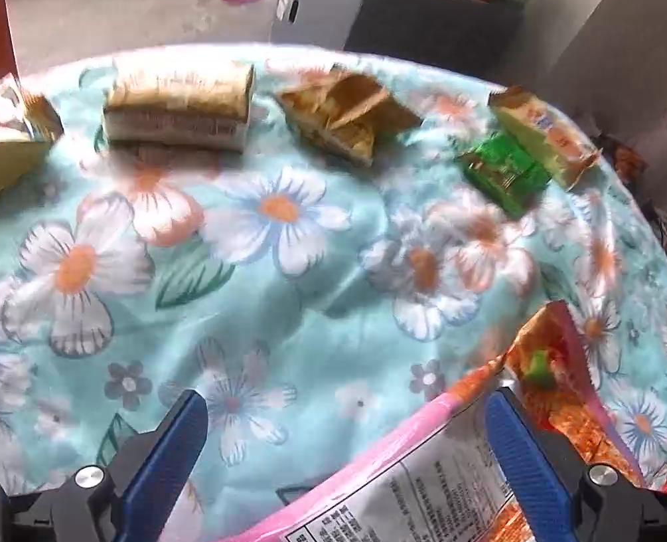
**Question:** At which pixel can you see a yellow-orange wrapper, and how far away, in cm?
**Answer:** <545, 131>, 28.3 centimetres

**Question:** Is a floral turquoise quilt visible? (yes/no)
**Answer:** yes

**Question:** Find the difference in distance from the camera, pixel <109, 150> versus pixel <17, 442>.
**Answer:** roughly 7.0 centimetres

